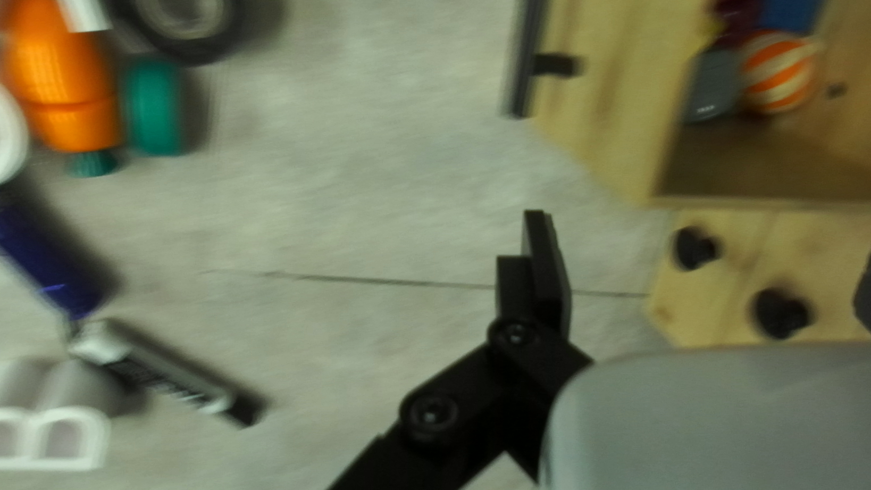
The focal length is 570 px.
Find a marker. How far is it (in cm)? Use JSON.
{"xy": [174, 375], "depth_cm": 34.9}
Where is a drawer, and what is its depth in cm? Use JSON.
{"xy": [605, 56], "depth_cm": 24.5}
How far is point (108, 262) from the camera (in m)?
0.319
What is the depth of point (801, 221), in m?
0.338
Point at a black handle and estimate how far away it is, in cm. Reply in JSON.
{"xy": [525, 34], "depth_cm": 25.2}
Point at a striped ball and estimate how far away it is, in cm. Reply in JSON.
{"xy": [779, 72], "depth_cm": 32.8}
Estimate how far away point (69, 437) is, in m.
0.328
